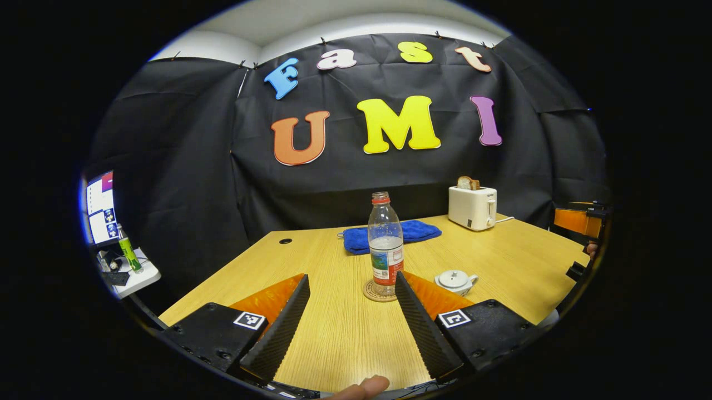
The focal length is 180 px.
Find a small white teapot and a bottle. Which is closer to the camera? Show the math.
Small white teapot: at (453, 279), depth ~ 21.6 cm
Bottle: at (384, 224), depth ~ 27.2 cm
Compare the depths: 21.6 < 27.2
Closer: small white teapot
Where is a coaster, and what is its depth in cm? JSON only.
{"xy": [369, 293], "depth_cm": 29.6}
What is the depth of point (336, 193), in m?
0.728
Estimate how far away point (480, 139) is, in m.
0.616
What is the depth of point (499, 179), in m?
0.650
